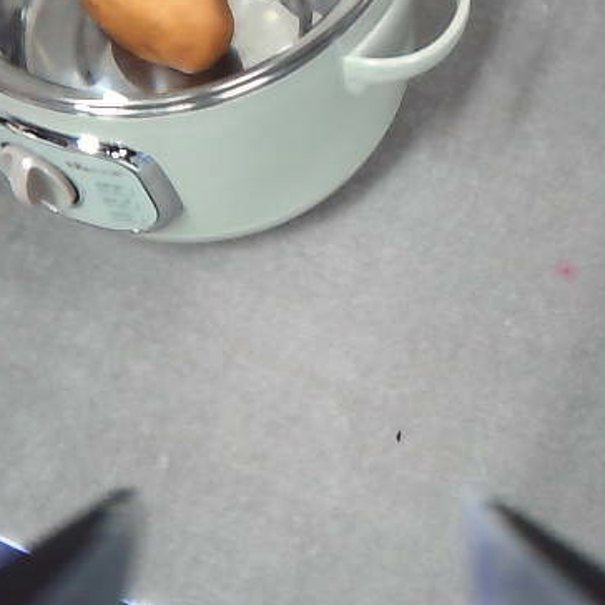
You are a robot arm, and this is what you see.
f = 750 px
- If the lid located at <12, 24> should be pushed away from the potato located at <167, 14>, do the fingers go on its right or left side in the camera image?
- right
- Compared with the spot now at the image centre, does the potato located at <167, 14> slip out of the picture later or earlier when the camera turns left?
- later
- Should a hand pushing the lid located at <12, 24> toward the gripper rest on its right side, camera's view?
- no
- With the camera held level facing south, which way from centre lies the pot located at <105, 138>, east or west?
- east
